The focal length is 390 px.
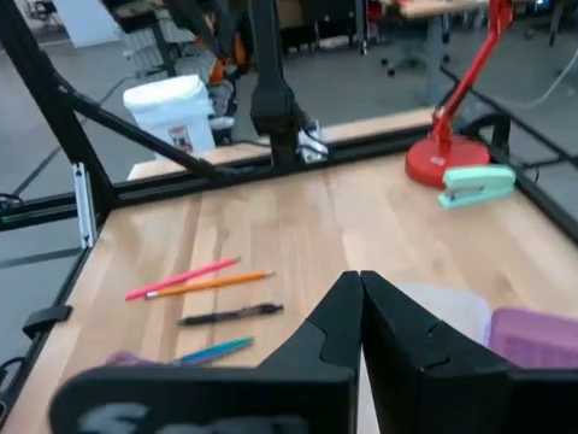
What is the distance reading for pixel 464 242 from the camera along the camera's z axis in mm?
536

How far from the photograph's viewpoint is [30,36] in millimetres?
603

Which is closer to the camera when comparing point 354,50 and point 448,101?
point 448,101

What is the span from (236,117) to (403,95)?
1.354 meters

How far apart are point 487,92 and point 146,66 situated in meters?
2.448

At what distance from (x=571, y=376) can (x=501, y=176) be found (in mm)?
636

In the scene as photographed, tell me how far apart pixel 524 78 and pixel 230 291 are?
328.3 cm

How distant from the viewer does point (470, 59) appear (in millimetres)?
3429

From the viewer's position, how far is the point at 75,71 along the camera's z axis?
474.3cm

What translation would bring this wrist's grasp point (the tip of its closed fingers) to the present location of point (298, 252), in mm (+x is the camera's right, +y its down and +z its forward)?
(-4, 34, 479)

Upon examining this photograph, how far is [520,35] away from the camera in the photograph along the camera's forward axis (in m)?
3.756

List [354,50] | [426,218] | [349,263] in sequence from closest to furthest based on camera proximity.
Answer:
[349,263] → [426,218] → [354,50]

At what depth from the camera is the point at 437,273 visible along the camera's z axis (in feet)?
1.643

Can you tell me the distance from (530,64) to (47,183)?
153.26 inches

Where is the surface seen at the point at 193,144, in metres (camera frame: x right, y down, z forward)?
(-0.569, -0.437, 2.396)

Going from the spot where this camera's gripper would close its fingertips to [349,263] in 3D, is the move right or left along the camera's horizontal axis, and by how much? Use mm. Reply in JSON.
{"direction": "right", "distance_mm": 68}

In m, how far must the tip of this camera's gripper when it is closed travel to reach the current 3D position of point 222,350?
0.395

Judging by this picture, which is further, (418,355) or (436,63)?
(436,63)

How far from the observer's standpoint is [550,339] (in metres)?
0.382

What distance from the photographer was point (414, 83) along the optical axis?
10.667ft

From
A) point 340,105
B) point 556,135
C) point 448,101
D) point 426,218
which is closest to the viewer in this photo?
point 426,218

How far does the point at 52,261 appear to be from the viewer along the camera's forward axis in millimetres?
2105

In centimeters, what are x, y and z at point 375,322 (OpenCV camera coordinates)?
(1.8, 2.2, 8.2)

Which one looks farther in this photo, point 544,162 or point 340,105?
point 340,105

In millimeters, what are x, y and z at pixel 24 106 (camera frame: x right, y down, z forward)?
(-2796, -1170, 4348)

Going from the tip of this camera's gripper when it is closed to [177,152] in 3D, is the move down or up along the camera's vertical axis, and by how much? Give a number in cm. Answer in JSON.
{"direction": "up", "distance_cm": 13.8}

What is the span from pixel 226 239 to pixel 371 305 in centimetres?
57.5
